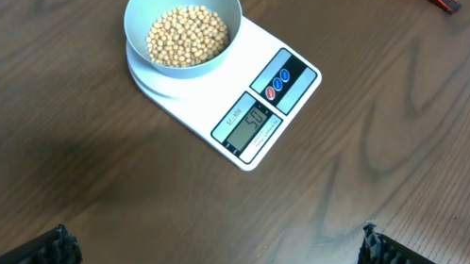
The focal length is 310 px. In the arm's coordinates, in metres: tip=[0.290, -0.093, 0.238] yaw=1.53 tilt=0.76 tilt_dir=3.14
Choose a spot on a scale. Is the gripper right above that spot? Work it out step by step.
Scale: pixel (238, 105)
Going straight down, the gripper lands at: (225, 242)
Error right in the picture ≈ 0.014 m
Error up in the picture ≈ 0.149 m
Picture right, in the arm's axes = (cos(yaw), sin(yaw)) = (cos(1.53), sin(1.53)) = (0.041, 0.999)
Picture up, in the arm's axes = (-sin(yaw), cos(yaw)) = (-0.999, 0.041)
Move = error right · picture right + error up · picture up = 0.014 · (0.041, 0.999) + 0.149 · (-0.999, 0.041) = (-0.148, 0.020) m
New position = tip + move = (0.290, -0.093) + (-0.148, 0.020) = (0.142, -0.073) m
Distance to move = √((-0.148)² + 0.020²) = 0.149 m
Lined up (within 0.02 m)? 0.149 ≥ 0.02, so no
